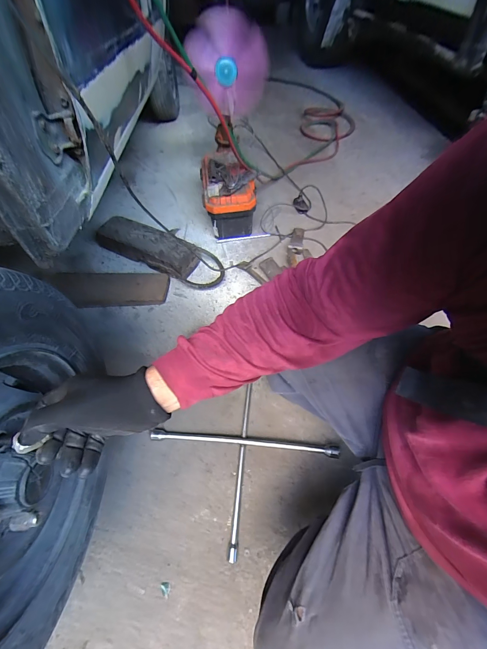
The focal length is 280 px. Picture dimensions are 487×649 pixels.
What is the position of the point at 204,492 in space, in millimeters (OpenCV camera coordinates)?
(-98, 428, 716)

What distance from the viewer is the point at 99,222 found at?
125.5 centimetres

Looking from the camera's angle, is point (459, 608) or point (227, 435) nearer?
point (459, 608)

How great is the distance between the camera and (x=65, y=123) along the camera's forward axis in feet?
1.625

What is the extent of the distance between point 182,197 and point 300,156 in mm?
857

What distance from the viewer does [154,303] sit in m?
1.040

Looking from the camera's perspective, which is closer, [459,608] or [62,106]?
[459,608]

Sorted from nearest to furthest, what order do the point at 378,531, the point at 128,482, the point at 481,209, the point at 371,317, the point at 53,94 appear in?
the point at 481,209
the point at 371,317
the point at 378,531
the point at 53,94
the point at 128,482

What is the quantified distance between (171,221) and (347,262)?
3.963ft

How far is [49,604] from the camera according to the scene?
39.5 cm

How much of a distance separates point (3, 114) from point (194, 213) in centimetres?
97.5

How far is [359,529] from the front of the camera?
41.4 centimetres

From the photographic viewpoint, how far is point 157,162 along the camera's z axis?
154.6 cm

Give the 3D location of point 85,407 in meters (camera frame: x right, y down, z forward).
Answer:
(-0.164, 0.086, 0.290)

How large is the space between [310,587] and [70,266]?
4.073ft

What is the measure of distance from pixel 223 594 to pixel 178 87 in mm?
2549

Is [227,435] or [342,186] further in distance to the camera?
[342,186]

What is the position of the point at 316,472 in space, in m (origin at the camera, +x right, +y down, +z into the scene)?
(0.190, 0.386, 0.735)

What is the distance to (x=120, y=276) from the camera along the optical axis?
1096 millimetres

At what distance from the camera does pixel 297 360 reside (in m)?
0.368

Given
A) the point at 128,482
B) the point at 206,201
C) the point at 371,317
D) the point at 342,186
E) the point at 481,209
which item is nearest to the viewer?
the point at 481,209

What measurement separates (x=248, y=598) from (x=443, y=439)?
24.35 inches

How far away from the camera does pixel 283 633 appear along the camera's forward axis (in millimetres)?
364
